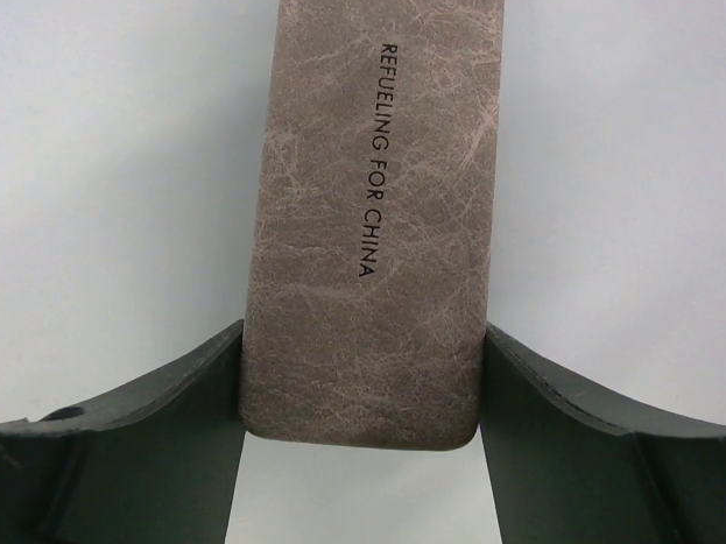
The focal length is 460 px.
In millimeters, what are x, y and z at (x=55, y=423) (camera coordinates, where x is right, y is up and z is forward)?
(-46, -23, 67)

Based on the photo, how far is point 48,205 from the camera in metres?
0.153

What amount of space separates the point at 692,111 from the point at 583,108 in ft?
0.140

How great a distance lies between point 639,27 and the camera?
0.169 meters

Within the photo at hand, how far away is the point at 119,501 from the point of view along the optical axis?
0.067 meters

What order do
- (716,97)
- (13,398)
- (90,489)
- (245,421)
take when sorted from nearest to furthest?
(90,489)
(245,421)
(13,398)
(716,97)

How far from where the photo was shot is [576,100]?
16.6 cm

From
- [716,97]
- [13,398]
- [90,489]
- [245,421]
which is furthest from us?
[716,97]

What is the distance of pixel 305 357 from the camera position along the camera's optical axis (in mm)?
115

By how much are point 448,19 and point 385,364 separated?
9.4 cm

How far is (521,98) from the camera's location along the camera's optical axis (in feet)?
0.540

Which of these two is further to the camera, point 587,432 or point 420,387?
point 420,387

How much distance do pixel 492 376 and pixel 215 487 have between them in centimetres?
7.3

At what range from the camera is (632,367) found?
0.161 meters

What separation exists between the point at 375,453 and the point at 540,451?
0.078 m

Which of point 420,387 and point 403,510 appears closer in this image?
point 420,387

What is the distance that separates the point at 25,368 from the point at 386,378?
0.123 m

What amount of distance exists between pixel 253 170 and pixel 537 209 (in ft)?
0.332

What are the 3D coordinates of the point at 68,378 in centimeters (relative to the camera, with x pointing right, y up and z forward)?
(-9.8, -3.5, 15.0)

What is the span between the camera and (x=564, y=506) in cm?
7.7

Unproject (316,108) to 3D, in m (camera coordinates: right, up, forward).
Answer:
(-0.012, 0.043, 0.121)

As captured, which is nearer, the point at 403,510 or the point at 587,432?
the point at 587,432

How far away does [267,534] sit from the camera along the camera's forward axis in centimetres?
15.1
